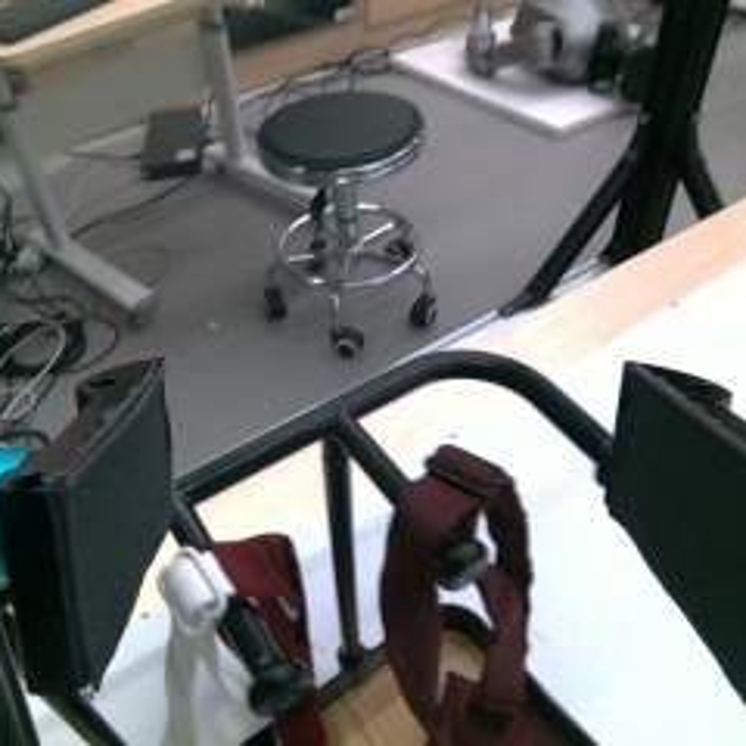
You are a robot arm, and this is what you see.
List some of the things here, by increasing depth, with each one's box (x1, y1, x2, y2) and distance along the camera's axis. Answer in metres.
1. black metal frame: [174, 351, 612, 699], 0.166 m
2. black round stool: [258, 90, 438, 357], 1.214 m
3. black tripod stand: [497, 0, 727, 317], 1.345 m

